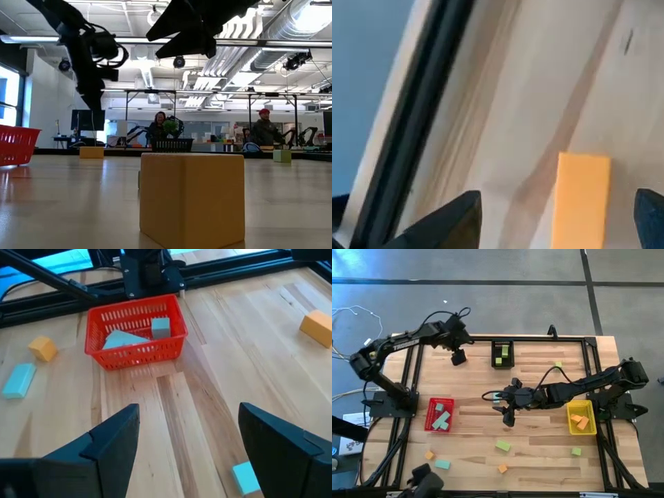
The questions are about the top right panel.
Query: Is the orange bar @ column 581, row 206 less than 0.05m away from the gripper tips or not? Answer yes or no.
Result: No
